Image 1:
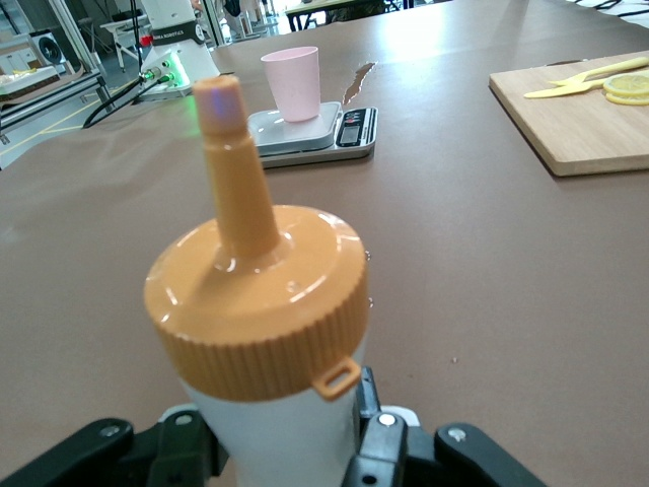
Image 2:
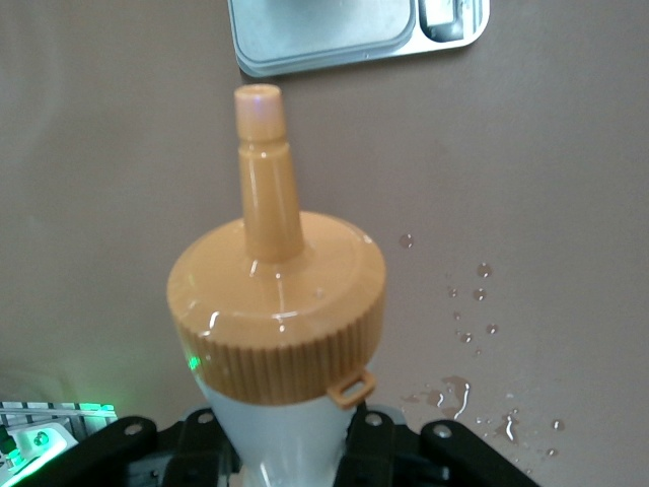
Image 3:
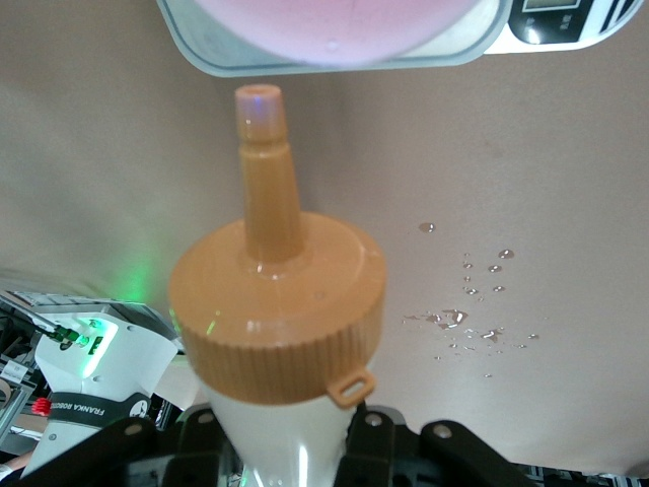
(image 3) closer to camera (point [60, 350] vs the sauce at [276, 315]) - the sauce at [276, 315]
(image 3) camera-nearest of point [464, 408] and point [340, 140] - point [340, 140]
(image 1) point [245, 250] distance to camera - 8.9cm
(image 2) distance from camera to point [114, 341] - 45.0cm
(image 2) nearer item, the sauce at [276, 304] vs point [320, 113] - the sauce at [276, 304]
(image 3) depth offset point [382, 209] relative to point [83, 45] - 7.9cm
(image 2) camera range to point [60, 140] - 40.5cm
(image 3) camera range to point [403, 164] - 26.9cm
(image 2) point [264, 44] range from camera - 31.2cm
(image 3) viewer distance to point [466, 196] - 28.4cm
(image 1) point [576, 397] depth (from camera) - 21.2cm
